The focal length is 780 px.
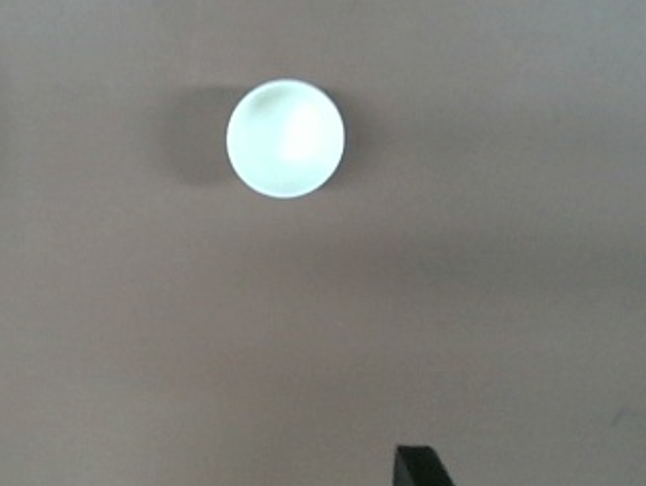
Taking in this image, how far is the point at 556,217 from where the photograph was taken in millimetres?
642

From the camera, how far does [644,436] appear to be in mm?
705

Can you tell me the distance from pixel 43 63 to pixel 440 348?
1.272 feet

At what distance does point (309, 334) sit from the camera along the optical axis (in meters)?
0.641

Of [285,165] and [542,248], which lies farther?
[542,248]

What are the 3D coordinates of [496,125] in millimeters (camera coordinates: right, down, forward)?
(131, -91, 616)

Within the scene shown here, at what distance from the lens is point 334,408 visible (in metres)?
0.661

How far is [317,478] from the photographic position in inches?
26.60

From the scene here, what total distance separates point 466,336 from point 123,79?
0.342m

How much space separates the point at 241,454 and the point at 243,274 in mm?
158

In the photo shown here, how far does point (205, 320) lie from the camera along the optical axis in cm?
62.6

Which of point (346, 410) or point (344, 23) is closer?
point (344, 23)

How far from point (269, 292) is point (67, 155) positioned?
0.192 m

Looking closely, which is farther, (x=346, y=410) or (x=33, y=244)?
(x=346, y=410)

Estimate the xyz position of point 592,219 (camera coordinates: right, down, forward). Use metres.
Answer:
(0.210, -0.019, 0.647)

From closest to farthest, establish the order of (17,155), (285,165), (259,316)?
(285,165), (17,155), (259,316)

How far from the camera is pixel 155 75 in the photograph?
569 mm

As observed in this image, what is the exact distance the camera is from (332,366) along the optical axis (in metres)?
0.650

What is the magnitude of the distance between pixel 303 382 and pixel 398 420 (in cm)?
8.6

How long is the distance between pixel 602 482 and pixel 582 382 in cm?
9.6

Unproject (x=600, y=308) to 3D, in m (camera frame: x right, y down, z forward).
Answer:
(0.221, 0.051, 0.668)

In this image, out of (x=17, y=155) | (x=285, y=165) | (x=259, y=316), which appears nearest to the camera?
(x=285, y=165)

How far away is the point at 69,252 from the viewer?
59.5cm
